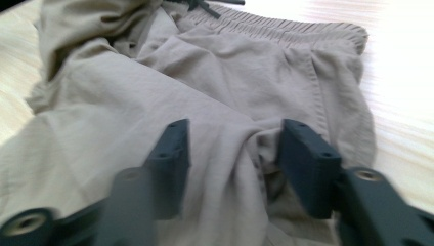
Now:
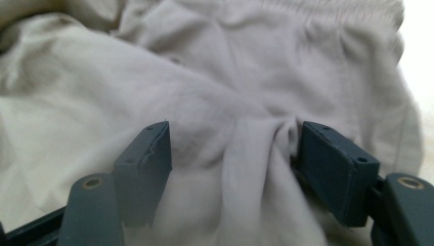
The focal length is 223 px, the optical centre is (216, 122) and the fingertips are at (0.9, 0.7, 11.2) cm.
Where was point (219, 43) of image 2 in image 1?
[215, 69]
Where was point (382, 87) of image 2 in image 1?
[345, 98]
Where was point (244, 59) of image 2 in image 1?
[235, 81]
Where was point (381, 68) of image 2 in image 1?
[343, 83]
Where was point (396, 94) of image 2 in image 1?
[355, 104]
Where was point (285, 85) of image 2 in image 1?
[268, 99]
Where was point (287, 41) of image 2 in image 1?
[269, 64]
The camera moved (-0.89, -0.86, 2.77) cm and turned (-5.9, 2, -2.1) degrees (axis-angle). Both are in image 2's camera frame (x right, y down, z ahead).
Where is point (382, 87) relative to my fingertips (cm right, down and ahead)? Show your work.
In image 1: (345, 98)
Lens distortion: small
With the camera's turn undone = (345, 98) rotated by (5.9, -2, 2.1) degrees = (338, 80)
Parallax in x = 338 - 382 = -44 px
Pixels from centre = 338 - 216 = 122 px
Depth = (focal length · move right - pixels from centre · move ahead) / parallax = (223 · (-0.89) - 122 · 2.77) / (-44) = (-198.47 - 337.94) / (-44) = -536.41 / (-44) = 12.2 cm
Right of the camera = (x - centre x) · depth / focal length = (382 - 216) · 12.2 / 223 = 9.1 cm
Down from the camera = (y - centre y) · depth / focal length = (87 - 122) · 12.2 / 223 = -1.9 cm
From the fingertips = (right, down, depth) - fingertips = (9.1, -1.9, 12.2) - (0.9, 0.7, 11.2) = (8.2, -2.6, 1.0) cm
Between the fingers? no
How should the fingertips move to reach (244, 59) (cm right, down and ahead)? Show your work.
In image 1: (235, 81)
Lens distortion: small
With the camera's turn undone = (235, 81) rotated by (5.9, -2, 2.1) degrees = (229, 57)
Parallax in x = 229 - 244 = -15 px
Pixels from centre = 229 - 216 = 13 px
Depth = (focal length · move right - pixels from centre · move ahead) / parallax = (223 · (-0.89) - 13 · 2.77) / (-15) = (-198.47 - 36.01) / (-15) = -234.48 / (-15) = 15.6 cm
Right of the camera = (x - centre x) · depth / focal length = (244 - 216) · 15.6 / 223 = 2.0 cm
Down from the camera = (y - centre y) · depth / focal length = (59 - 122) · 15.6 / 223 = -4.4 cm
From the fingertips = (right, down, depth) - fingertips = (2.0, -4.4, 15.6) - (0.9, 0.7, 11.2) = (1.1, -5.1, 4.4) cm
Between the fingers? no
